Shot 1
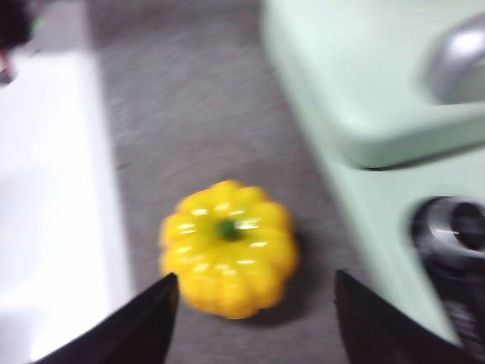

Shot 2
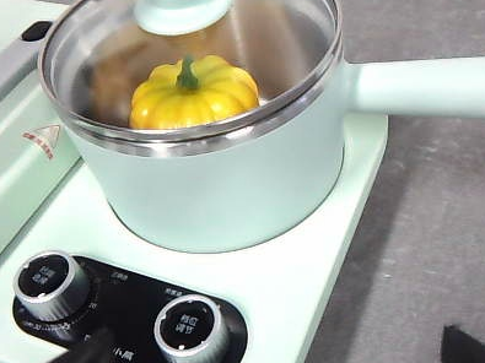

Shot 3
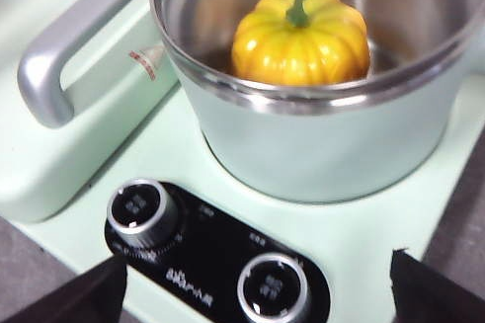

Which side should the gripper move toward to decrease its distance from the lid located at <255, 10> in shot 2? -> left
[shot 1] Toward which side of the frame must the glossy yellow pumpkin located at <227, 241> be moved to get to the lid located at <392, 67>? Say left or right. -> right
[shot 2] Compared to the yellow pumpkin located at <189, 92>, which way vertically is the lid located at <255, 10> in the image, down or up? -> up
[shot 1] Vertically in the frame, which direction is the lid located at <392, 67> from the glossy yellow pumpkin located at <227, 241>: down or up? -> up
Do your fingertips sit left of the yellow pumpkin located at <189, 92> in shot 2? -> no
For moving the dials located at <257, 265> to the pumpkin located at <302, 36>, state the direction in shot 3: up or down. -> up
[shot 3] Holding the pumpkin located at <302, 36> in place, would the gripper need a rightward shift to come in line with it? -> yes
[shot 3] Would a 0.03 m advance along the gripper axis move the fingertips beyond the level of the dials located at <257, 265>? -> no
